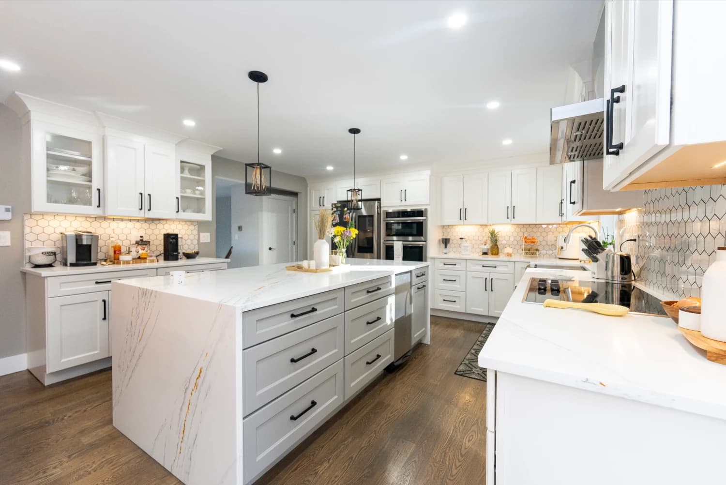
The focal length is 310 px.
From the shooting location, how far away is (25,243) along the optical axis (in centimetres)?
280

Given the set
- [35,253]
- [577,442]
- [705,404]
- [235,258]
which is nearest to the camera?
[705,404]

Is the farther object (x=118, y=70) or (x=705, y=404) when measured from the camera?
(x=118, y=70)

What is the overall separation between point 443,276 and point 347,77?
3160mm

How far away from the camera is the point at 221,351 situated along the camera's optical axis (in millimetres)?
1339

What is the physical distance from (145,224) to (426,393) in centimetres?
355

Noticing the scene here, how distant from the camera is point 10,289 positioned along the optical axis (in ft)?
9.00

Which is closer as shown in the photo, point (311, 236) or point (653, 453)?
point (653, 453)

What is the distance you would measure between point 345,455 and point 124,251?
324 centimetres

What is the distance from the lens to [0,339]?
8.84ft

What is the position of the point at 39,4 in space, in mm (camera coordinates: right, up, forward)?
(-1643, 1210, 1575)

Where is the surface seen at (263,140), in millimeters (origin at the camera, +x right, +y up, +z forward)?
(-1203, 1227, 3729)

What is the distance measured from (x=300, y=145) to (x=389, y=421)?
3.22 meters

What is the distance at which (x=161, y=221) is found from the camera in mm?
3770

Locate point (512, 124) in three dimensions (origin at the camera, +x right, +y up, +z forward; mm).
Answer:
(1542, 1218, 3188)

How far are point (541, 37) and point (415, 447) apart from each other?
2.51 metres

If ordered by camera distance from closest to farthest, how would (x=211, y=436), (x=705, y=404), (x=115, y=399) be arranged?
(x=705, y=404)
(x=211, y=436)
(x=115, y=399)

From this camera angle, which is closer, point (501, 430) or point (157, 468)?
point (501, 430)

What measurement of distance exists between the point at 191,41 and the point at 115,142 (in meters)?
1.86

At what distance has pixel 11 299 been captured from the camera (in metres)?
2.76

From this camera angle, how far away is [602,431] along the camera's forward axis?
0.65m

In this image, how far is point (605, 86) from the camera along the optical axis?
1.12m

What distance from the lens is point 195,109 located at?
283 cm
